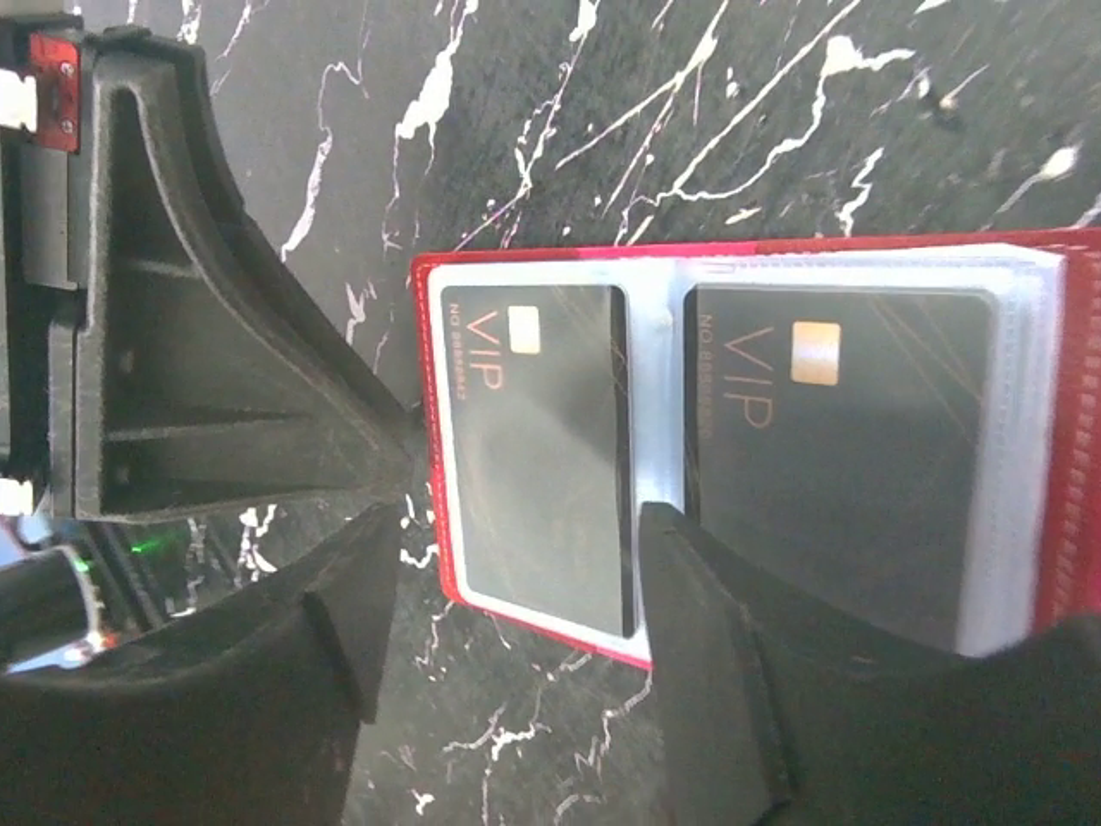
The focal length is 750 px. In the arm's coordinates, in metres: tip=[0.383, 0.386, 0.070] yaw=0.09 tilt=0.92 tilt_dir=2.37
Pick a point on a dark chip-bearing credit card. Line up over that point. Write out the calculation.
Dark chip-bearing credit card: pixel (534, 336)
Where the gripper would land: (602, 482)
Offset right in the picture ~ -0.018 m
Offset up in the picture ~ 0.032 m
Picture right, in the arm's axes = (cos(yaw), sin(yaw)) = (cos(0.09), sin(0.09)) = (0.996, 0.090)
Picture up, in the arm's axes = (-sin(yaw), cos(yaw)) = (-0.090, 0.996)
Move = offset right * picture right + offset up * picture up = -0.018 * (0.996, 0.090) + 0.032 * (-0.090, 0.996) = (-0.021, 0.030) m
New position = tip + move = (0.383, 0.386) + (-0.021, 0.030) = (0.362, 0.416) m
Distance to move = sqrt((-0.021)**2 + 0.030**2) = 0.037 m
Already lined up (within 0.02 m)? 0.037 >= 0.02, so no
